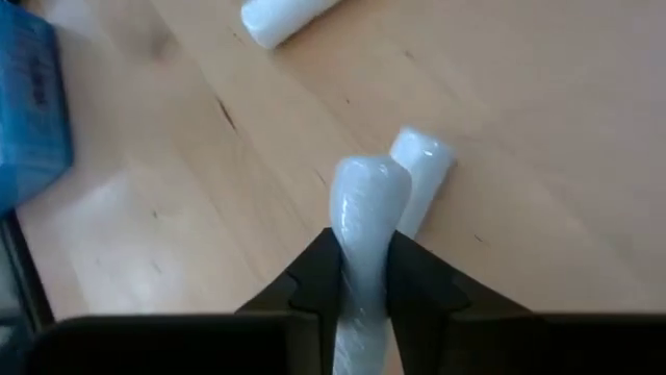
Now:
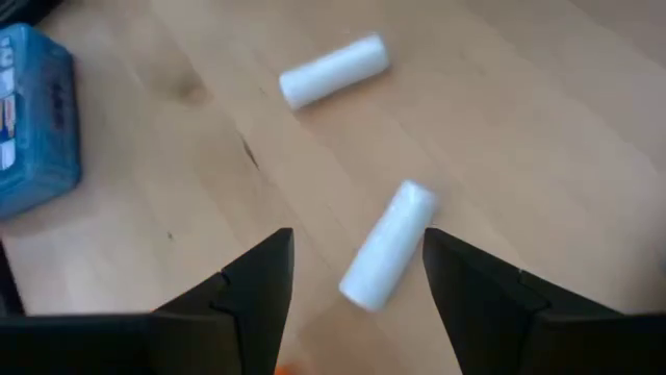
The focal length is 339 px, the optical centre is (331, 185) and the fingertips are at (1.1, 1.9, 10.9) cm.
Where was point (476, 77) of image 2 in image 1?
out of view
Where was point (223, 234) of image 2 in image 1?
[204, 209]
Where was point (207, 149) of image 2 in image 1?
[183, 112]
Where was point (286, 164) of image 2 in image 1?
[264, 119]
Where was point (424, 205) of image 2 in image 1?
[430, 160]
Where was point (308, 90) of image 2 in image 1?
[278, 20]
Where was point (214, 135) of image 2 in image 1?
[189, 95]
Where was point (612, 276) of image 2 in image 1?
out of view
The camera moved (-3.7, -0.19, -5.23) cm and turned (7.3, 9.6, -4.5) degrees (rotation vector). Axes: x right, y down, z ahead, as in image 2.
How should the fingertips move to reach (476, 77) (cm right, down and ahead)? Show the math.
Match in image 1: out of view, so can't triangulate
Estimated depth ≈ 22.7 cm
Right of the camera = (x − centre x) × depth ÷ focal length = (476 − 331) × 22.7 ÷ 339 = 9.7 cm
Down from the camera = (y − centre y) × depth ÷ focal length = (77 − 185) × 22.7 ÷ 339 = -7.2 cm
From the fingertips = (right, down, depth) − fingertips = (9.7, -7.2, 22.7) − (1.1, 1.9, 10.9) = (8.6, -9.1, 11.8) cm
Between the fingers? no
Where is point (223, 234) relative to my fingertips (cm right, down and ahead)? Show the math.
Match in image 1: (204, 209)
Lens distortion: small
With the camera's turn undone = (204, 209) rotated by (-7.3, -9.6, 4.5) degrees = (128, 243)
Parallax in x = 128 − 223 = -95 px
Pixels from centre = 128 − 331 = -203 px
Depth = (focal length × move right − pixels from centre × move ahead) ÷ parallax = (339 × (-3.7) − (-203) × (-5.23)) ÷ (-95) = (-1254.3 − 1061.69) ÷ (-95) = -2315.99 ÷ (-95) = 24.4 cm
Right of the camera = (x − centre x) × depth ÷ focal length = (223 − 331) × 24.4 ÷ 339 = -7.8 cm
Down from the camera = (y − centre y) × depth ÷ focal length = (234 − 185) × 24.4 ÷ 339 = 3.5 cm
From the fingertips = (right, down, depth) − fingertips = (-7.8, 3.5, 24.4) − (1.1, 1.9, 10.9) = (-8.9, 1.6, 13.5) cm
Between the fingers? no
